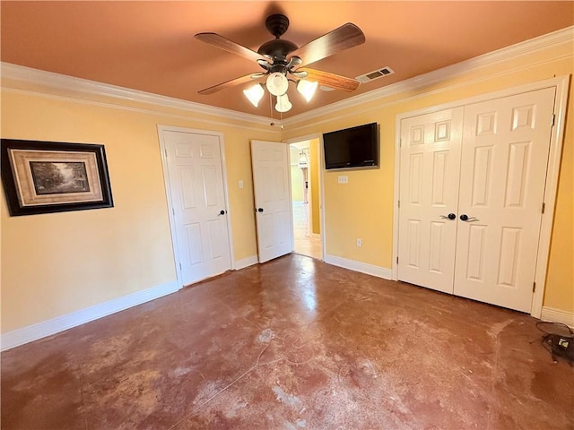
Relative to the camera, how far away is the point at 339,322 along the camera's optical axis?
2289 mm

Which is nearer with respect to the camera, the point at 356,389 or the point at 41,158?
the point at 356,389

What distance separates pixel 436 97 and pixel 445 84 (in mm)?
126

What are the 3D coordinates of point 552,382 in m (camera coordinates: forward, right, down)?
(1.55, 1.71, 1.08)

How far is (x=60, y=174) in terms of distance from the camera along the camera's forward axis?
2.30m

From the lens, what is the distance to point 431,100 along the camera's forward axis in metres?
2.56

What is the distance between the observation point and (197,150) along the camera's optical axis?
324cm

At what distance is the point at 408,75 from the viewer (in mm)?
2521

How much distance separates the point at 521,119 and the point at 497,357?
1965mm

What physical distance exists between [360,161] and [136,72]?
101 inches

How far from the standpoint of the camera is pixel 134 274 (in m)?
2.81

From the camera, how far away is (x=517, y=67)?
2.07 metres

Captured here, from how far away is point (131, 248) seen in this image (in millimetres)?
2777

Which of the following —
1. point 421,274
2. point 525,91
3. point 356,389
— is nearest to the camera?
point 356,389

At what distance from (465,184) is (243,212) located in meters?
2.89

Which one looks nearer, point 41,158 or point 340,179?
point 41,158

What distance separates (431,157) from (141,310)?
364 centimetres

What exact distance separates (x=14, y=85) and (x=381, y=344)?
375 cm

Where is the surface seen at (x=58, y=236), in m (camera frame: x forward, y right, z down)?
(2.33, -2.20, 0.20)

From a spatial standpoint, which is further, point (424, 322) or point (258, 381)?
point (424, 322)

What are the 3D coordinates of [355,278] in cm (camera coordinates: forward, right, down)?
(328, 93, 86)

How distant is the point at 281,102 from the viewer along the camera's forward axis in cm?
187

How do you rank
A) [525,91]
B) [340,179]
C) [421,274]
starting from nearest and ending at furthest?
1. [525,91]
2. [421,274]
3. [340,179]
